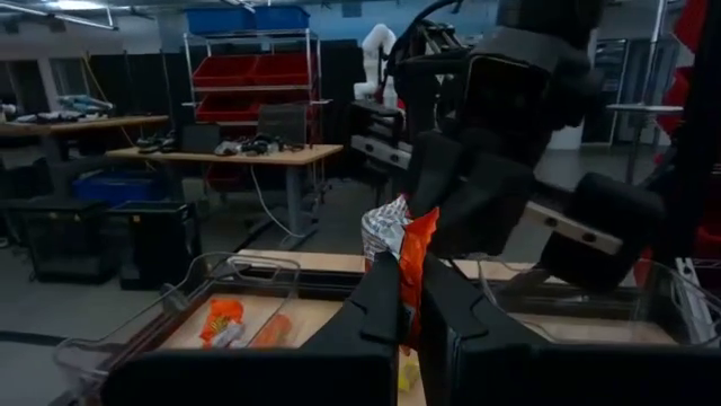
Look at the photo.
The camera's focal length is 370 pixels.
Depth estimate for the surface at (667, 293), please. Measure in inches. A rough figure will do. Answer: 20 in
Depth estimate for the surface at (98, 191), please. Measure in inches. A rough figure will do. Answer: 105 in
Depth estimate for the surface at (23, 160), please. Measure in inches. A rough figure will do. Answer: 113 in
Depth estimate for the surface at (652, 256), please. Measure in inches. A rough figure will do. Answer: 21 in
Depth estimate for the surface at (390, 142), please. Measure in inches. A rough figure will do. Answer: 10 in
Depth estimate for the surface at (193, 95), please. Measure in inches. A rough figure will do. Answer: 134 in
